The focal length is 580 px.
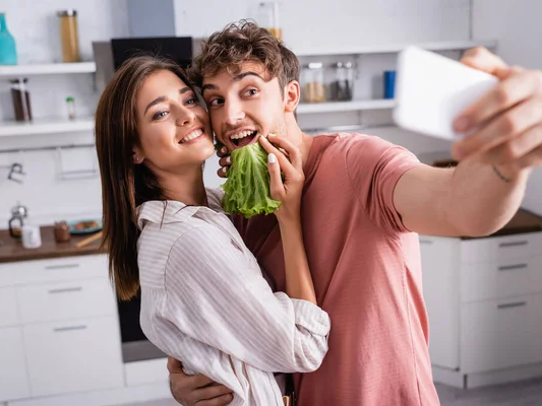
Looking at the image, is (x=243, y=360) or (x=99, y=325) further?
(x=99, y=325)

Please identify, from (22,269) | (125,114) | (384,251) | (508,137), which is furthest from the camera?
(22,269)

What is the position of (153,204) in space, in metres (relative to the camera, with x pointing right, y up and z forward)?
(-0.29, 0.00, 1.43)

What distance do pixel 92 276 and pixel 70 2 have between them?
173 cm

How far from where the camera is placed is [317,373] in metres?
1.33

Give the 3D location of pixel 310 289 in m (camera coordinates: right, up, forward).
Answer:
(0.09, -0.19, 1.26)

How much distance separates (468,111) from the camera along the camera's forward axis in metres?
0.60

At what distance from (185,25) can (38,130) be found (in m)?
1.13

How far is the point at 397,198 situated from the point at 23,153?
326 centimetres

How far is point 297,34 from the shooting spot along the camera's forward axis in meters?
3.89

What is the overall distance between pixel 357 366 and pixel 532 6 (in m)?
2.92

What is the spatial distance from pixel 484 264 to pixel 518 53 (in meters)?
1.35

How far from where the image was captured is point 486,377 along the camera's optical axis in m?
3.43

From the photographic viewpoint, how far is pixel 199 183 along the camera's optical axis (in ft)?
5.19

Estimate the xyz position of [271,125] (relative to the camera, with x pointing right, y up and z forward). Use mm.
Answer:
(0, 193, 1440)

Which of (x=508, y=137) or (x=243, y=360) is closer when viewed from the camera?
(x=508, y=137)

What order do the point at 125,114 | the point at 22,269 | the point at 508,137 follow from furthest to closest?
the point at 22,269, the point at 125,114, the point at 508,137

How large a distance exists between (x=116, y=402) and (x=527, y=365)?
2488mm

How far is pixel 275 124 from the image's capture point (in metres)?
1.45

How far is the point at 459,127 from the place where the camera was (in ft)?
1.96

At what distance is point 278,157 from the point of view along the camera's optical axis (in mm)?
1271

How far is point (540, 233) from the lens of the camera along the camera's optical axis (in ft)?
10.7

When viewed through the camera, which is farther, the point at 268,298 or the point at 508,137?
the point at 268,298
